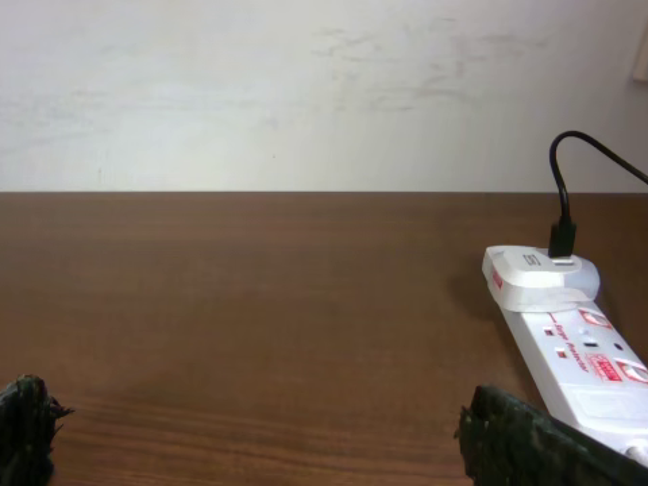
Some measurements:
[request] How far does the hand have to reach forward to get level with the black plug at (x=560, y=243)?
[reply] Along the tool axis, the black plug at (x=560, y=243) sits beyond the tool tip by 23.1 cm.
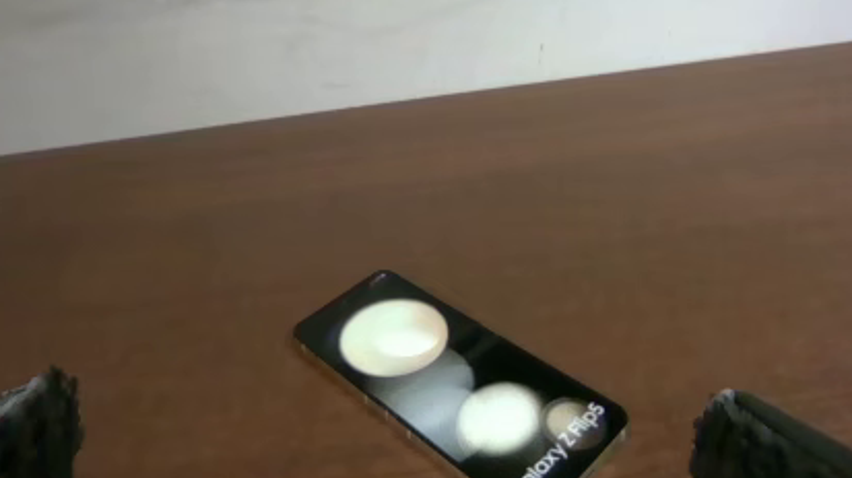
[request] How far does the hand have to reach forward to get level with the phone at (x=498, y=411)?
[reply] Along the tool axis, the phone at (x=498, y=411) sits beyond the tool tip by 15.4 cm.
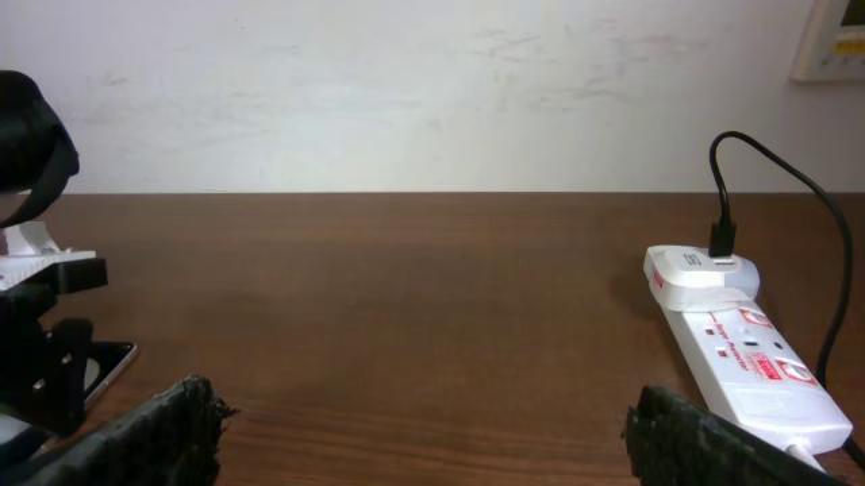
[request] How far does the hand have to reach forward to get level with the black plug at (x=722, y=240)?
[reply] Along the tool axis, the black plug at (x=722, y=240) sits beyond the tool tip by 23.3 cm.
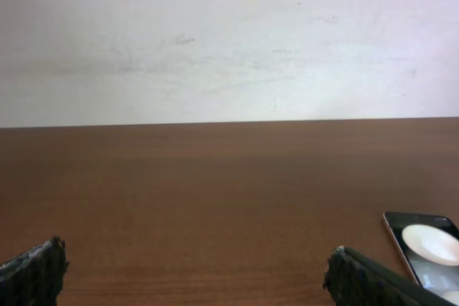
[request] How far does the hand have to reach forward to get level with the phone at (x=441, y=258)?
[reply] Along the tool axis, the phone at (x=441, y=258) sits beyond the tool tip by 14.2 cm.
